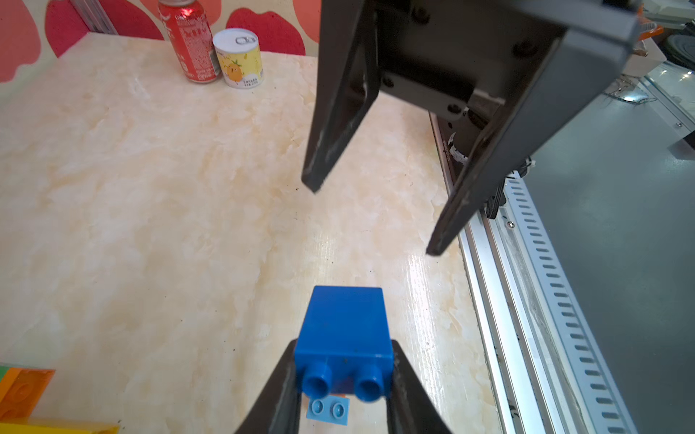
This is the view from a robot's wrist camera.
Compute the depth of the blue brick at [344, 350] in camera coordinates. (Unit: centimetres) 7.8 centimetres
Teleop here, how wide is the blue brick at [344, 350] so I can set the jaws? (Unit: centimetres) 3.1 centimetres
